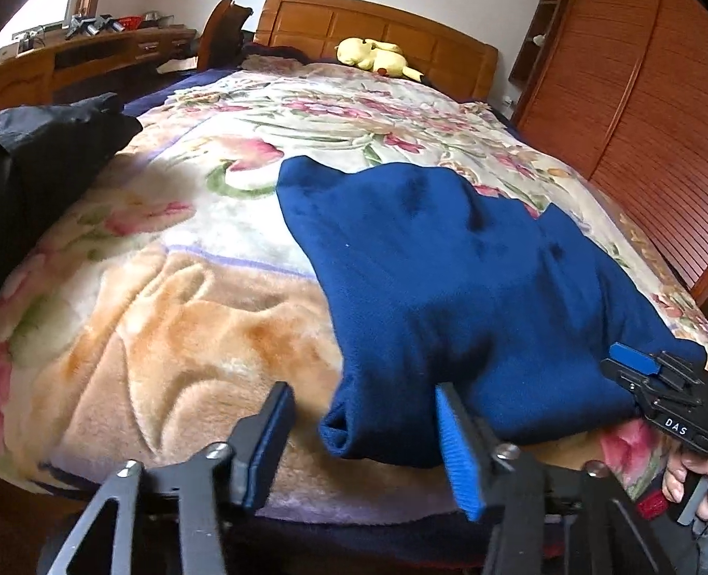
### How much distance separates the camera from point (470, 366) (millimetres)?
156 millimetres

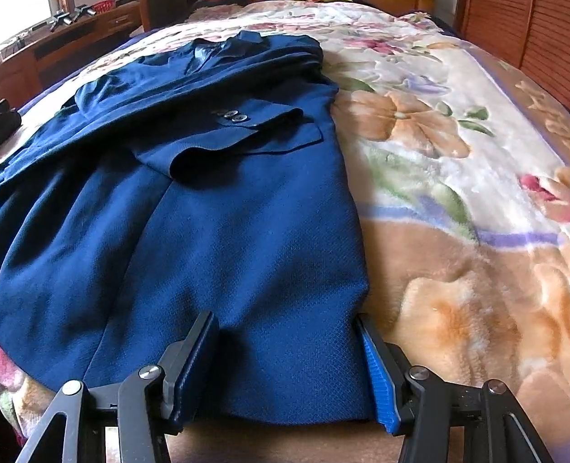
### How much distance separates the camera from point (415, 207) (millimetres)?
183 millimetres

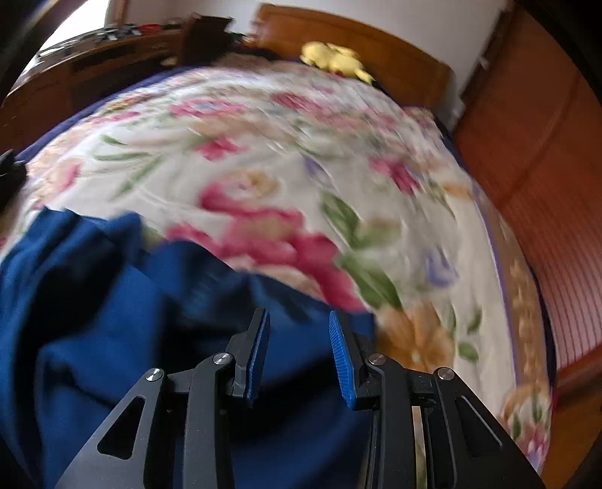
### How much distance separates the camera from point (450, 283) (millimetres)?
333 millimetres

